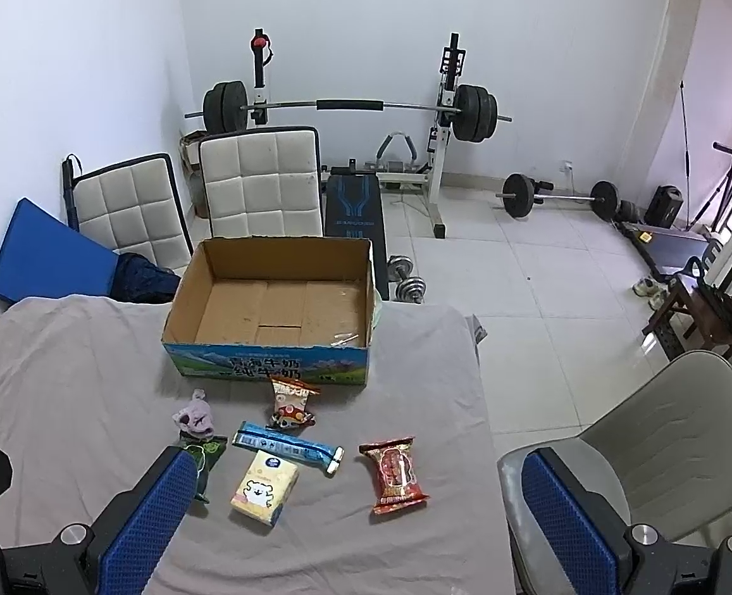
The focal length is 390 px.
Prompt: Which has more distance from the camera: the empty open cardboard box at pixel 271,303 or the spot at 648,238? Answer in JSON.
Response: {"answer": "spot at 648,238"}

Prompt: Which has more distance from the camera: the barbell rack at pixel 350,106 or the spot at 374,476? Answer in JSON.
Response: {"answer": "barbell rack at pixel 350,106"}

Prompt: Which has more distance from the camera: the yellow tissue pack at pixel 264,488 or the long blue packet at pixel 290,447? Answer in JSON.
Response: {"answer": "long blue packet"}

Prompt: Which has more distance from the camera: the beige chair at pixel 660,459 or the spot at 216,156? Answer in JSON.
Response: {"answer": "spot at 216,156"}

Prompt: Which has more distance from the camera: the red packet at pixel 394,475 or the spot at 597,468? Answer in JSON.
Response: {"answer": "spot at 597,468"}

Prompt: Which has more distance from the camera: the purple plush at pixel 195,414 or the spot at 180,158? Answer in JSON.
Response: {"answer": "spot at 180,158"}

